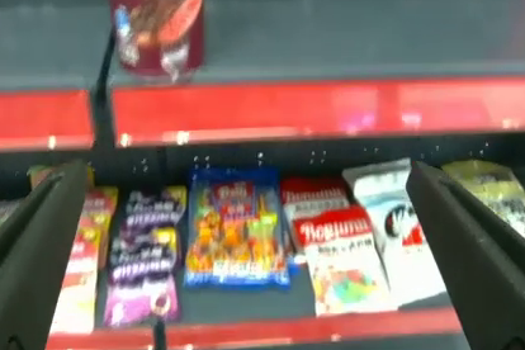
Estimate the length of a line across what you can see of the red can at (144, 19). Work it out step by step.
True size ≈ 5.9 cm
Edges: (113, 19), (202, 19)
Apparent size = 202 - 113 = 89 px
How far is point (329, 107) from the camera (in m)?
0.308
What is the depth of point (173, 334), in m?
0.595
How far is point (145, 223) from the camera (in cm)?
69.6
